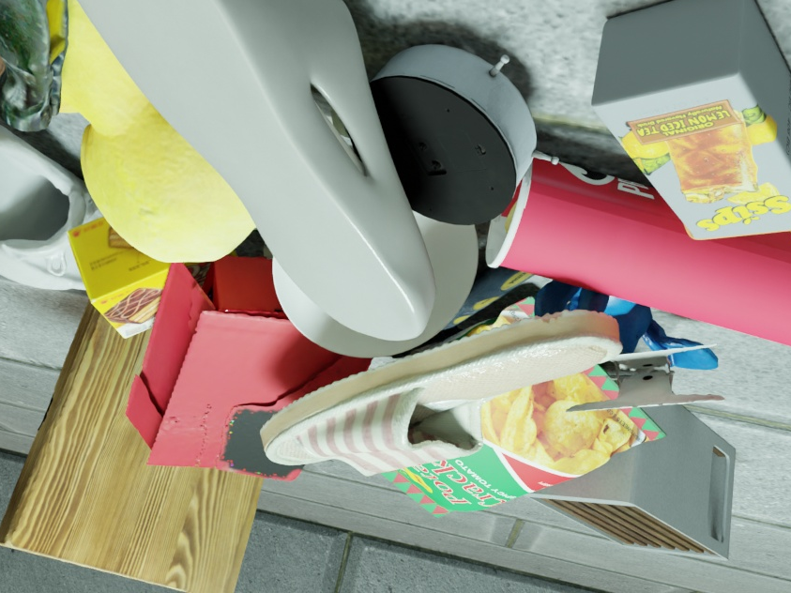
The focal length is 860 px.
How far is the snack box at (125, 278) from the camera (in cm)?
63.9
